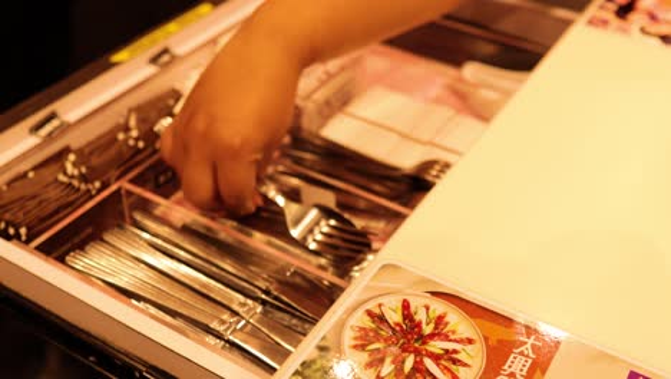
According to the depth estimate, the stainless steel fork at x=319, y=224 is 0.885 m from the camera.
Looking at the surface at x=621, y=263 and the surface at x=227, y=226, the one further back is the surface at x=227, y=226.
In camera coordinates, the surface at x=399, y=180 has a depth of 0.944 m.
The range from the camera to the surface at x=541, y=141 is 0.843 m.
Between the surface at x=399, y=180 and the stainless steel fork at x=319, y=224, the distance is 0.090 m.
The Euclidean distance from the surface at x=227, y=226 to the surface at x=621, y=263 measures 0.290 m.
